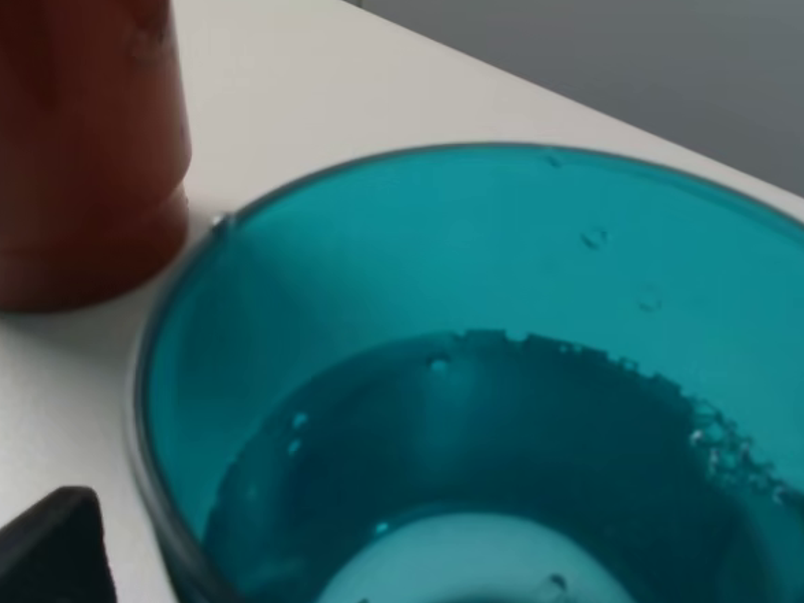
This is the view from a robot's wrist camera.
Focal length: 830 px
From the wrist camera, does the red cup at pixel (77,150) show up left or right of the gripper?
Left, I think.
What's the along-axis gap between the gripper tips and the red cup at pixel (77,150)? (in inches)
Approximately 4.1in.
